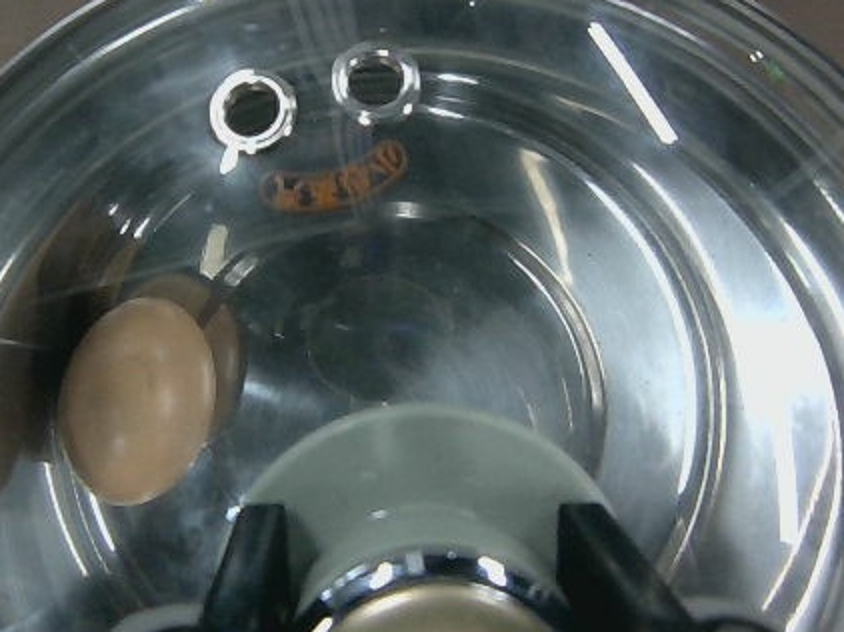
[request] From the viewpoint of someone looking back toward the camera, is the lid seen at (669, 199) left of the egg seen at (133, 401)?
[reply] yes
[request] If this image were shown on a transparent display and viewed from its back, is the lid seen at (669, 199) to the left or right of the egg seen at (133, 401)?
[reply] left
